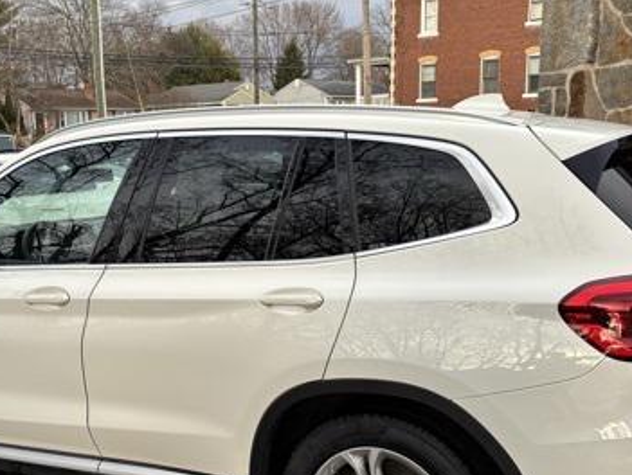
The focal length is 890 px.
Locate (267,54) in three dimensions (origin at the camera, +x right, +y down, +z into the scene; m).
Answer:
(-4.22, -15.52, 77.18)

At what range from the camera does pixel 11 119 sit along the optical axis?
51.4 meters

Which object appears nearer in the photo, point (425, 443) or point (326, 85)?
point (425, 443)

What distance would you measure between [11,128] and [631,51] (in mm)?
49202

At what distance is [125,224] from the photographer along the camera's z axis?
11.1 ft

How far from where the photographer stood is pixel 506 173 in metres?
2.87

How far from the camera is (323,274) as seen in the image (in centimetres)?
297

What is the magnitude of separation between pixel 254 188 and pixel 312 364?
705mm

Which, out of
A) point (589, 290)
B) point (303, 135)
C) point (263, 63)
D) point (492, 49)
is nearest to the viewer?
point (589, 290)

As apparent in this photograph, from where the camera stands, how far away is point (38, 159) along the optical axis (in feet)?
12.1

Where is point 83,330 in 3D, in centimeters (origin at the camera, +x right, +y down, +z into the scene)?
(-88, 35, 331)

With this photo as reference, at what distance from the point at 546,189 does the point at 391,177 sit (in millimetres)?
513

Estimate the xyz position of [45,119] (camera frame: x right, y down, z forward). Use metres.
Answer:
(-18.46, -8.04, 60.44)

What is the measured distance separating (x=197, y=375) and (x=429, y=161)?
3.60 feet

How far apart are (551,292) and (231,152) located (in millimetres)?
1294

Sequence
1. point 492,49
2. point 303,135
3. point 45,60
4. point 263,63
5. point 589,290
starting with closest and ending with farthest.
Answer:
point 589,290 → point 303,135 → point 492,49 → point 45,60 → point 263,63

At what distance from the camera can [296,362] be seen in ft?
9.64

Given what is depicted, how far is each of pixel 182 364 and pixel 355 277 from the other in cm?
72

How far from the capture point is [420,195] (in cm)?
297

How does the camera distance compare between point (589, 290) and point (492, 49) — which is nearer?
point (589, 290)

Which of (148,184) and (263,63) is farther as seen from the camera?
(263,63)

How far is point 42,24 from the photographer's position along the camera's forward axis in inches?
2137

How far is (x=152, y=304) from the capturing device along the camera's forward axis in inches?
126
